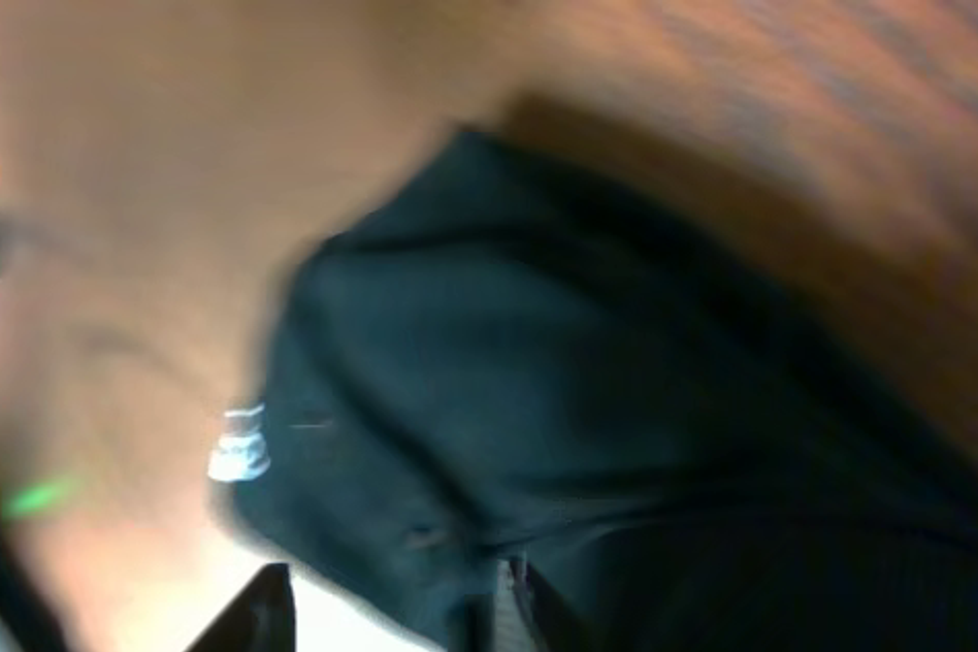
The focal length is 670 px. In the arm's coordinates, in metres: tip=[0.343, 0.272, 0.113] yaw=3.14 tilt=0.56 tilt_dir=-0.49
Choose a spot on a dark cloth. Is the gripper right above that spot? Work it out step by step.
Dark cloth: pixel (566, 401)
Where the gripper would land: (548, 467)
Error right in the picture ~ 0.002 m
Error up in the picture ~ 0.016 m
Picture right, in the arm's axes = (cos(yaw), sin(yaw)) = (cos(3.14), sin(3.14)) = (-1.000, 0.002)
Picture up, in the arm's axes = (-sin(yaw), cos(yaw)) = (-0.002, -1.000)
Move = error right * picture right + error up * picture up = 0.002 * (-1.000, 0.002) + 0.016 * (-0.002, -1.000) = (-0.002, -0.016) m
Goal = tip + move = (0.343, 0.272) + (-0.002, -0.016) = (0.341, 0.256) m
Length of the move = sqrt((-0.002)**2 + (-0.016)**2) = 0.016 m
Lined up (within 0.02 m)? 0.016 < 0.02, so yes
